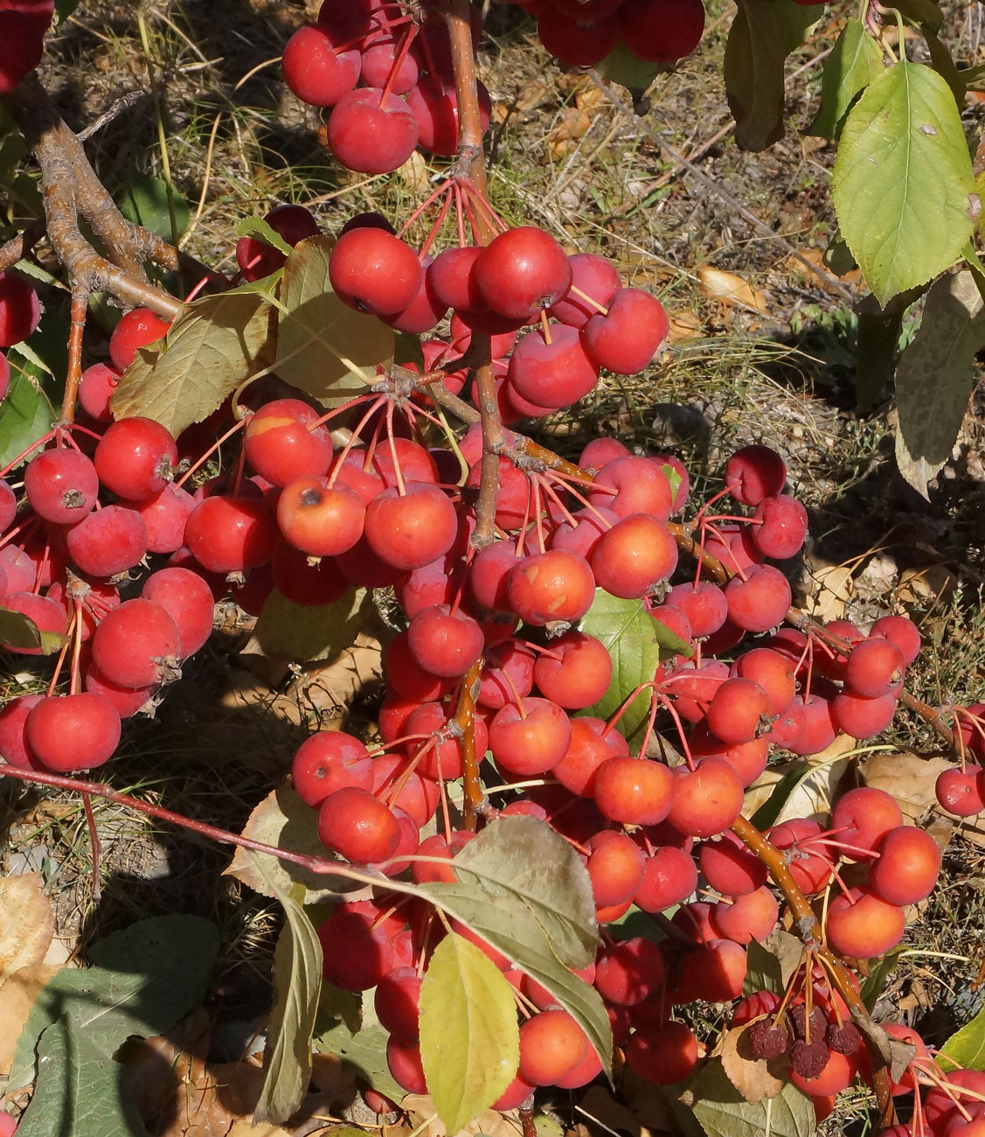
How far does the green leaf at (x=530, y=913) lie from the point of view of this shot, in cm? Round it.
41 centimeters.
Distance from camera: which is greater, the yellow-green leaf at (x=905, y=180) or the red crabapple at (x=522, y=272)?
The yellow-green leaf.
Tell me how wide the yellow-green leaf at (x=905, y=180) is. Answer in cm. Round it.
4 centimeters.
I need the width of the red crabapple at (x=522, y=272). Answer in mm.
21 millimeters.
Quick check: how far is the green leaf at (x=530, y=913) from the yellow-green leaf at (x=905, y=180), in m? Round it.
0.22 meters.
